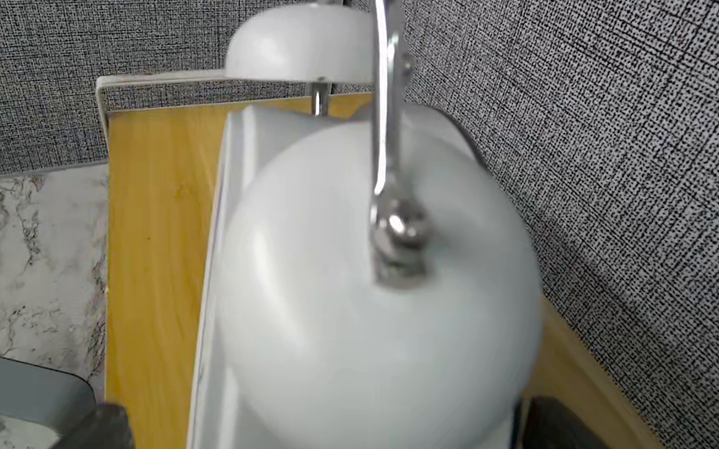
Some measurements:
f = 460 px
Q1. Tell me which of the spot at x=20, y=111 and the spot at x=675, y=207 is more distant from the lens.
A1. the spot at x=20, y=111

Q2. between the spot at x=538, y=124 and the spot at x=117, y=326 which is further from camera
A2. the spot at x=538, y=124

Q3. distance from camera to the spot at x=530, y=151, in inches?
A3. 20.0 in

